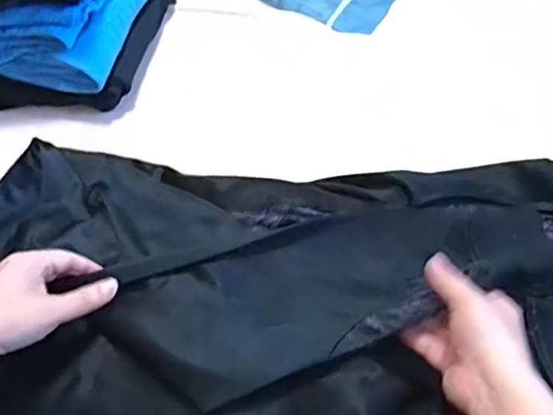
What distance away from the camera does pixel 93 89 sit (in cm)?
70.3

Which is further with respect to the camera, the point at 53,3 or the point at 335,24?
the point at 335,24

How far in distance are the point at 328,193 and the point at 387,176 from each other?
67 mm

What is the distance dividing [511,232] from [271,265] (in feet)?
0.793

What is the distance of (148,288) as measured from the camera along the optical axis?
0.545 meters

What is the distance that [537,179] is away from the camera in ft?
1.975

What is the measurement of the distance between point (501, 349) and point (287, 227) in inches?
9.69

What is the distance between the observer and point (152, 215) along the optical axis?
62.5 cm

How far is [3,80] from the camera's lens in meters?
0.756

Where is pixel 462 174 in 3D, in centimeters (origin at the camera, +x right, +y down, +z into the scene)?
(20.3, -3.5, 61.9)

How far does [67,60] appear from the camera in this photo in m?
0.700

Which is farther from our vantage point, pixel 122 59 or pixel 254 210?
pixel 122 59

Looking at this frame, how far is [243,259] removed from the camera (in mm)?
566

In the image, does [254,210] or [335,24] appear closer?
[254,210]

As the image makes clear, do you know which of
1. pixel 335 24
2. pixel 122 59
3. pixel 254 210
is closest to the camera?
pixel 254 210

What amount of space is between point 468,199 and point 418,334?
15.9 cm

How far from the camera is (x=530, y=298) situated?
1.722ft

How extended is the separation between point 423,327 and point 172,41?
1.745 feet

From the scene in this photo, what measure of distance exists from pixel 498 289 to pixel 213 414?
0.912 ft

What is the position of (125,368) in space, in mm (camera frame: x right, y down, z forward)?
(-134, 145, 520)

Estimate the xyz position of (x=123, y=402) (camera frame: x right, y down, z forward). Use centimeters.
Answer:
(-13.4, 17.3, 51.1)

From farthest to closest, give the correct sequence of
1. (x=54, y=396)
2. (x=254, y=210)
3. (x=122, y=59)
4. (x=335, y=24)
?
(x=335, y=24)
(x=122, y=59)
(x=254, y=210)
(x=54, y=396)

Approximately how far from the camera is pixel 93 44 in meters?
0.715
